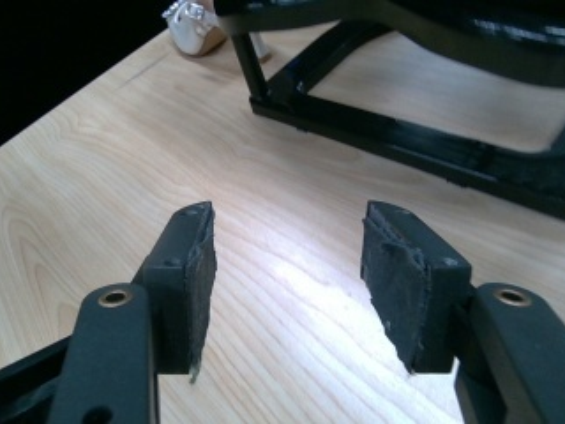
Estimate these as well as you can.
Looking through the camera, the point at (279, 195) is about 11.0 inches away.
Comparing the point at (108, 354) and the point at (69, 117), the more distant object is the point at (69, 117).
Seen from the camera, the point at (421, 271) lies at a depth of 3.0 inches.
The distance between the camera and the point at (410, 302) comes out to 3.2 inches.
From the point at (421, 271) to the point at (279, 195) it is 8.1 inches.
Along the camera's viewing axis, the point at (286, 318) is 8.5 inches out.
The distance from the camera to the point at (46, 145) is 17.2 inches.
